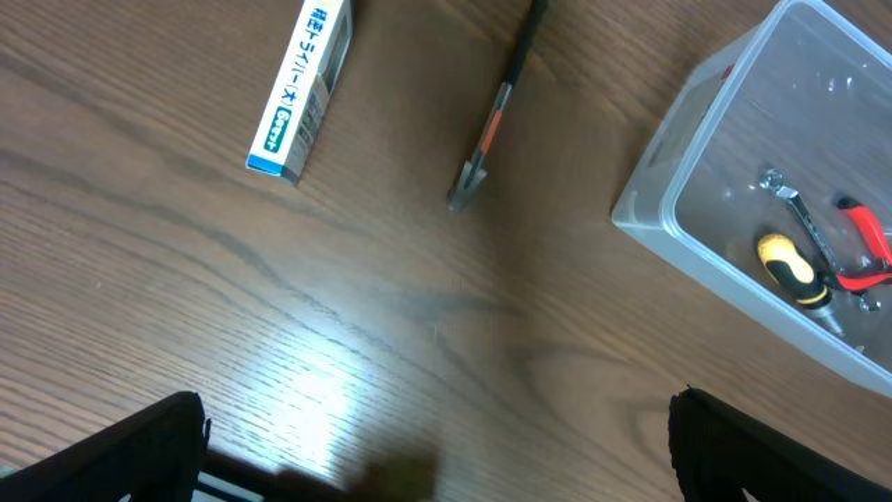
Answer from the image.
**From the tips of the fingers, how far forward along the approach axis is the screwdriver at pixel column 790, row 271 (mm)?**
~266 mm

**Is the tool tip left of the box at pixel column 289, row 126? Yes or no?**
No

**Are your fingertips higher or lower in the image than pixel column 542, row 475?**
Higher

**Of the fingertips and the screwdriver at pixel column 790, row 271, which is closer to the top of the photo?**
The screwdriver at pixel column 790, row 271

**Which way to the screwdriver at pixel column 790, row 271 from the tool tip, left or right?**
Right

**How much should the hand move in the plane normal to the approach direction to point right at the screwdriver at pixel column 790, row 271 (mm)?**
Right 291 mm, down 111 mm

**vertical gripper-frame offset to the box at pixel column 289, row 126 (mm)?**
Up 21 mm

